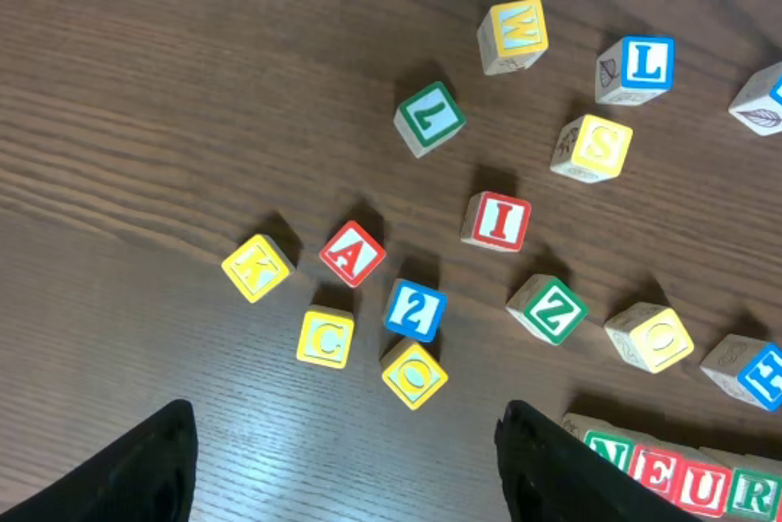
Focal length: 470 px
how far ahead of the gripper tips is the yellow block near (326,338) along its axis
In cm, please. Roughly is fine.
16 centimeters.
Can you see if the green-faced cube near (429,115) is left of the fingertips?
no
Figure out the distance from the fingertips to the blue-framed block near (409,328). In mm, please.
It's 185 millimeters.
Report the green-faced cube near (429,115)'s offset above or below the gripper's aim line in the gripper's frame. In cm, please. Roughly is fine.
The TCP, moving up or down in gripper coordinates to center on the green-faced cube near (429,115), needs to go 3 centimeters up.
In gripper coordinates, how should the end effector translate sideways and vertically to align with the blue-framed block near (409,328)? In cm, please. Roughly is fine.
The gripper should go 4 centimeters to the right and 8 centimeters down.
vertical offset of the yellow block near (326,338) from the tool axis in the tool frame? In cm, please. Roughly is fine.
In the tool frame, the vertical correction needed to align with the yellow block near (326,338) is 9 centimeters down.
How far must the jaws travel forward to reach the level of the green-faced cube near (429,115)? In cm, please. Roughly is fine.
21 centimeters from the fingertips.
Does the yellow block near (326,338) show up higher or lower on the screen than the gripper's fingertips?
In the picture, the yellow block near (326,338) appears higher than the gripper's fingertips.
